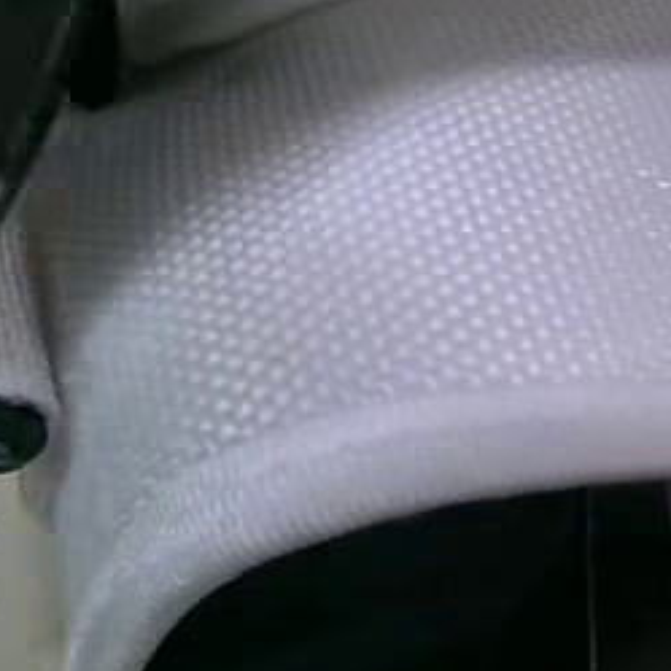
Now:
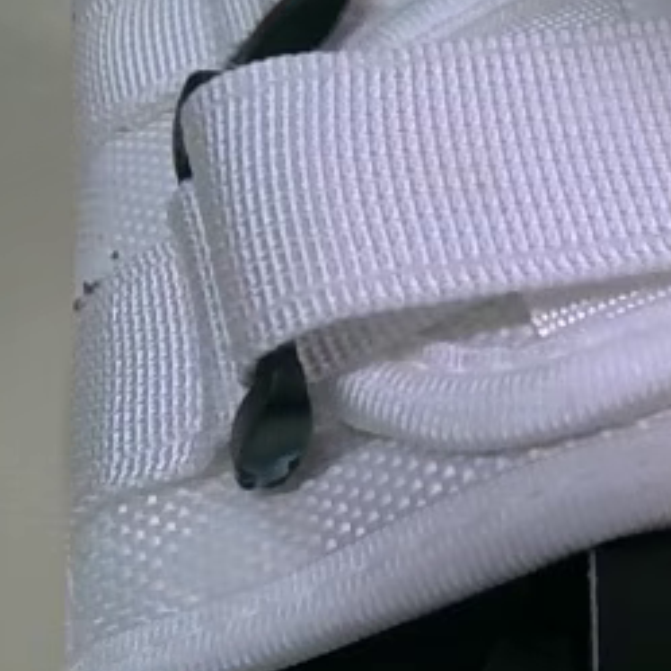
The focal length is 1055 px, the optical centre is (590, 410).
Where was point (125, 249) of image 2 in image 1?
moved
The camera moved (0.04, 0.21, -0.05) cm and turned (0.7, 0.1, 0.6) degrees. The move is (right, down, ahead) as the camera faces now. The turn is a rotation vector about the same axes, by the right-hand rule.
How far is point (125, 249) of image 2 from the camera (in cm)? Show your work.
Match in image 1: it moved, so can't triangulate
Estimated depth ≈ 9.7 cm
